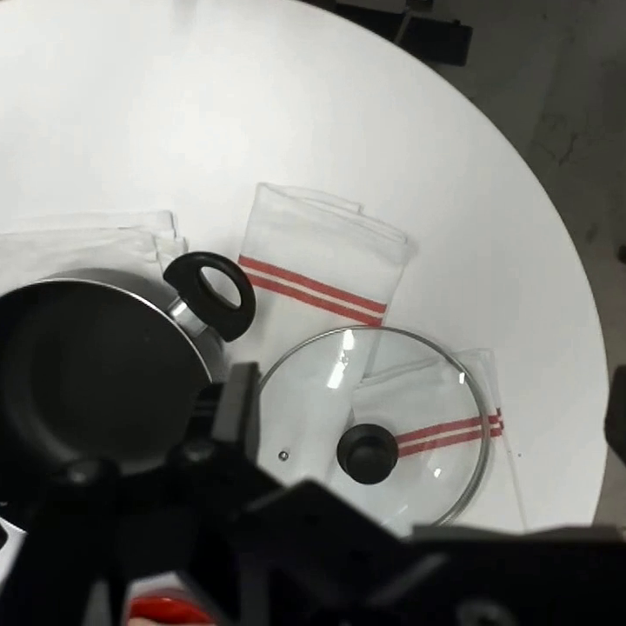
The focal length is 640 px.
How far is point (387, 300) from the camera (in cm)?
63.3
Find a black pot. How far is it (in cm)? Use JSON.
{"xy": [84, 359], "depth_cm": 65.0}
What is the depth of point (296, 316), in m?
0.638
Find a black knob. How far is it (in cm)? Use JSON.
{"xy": [366, 444], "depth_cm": 61.8}
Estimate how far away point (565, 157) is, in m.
1.353
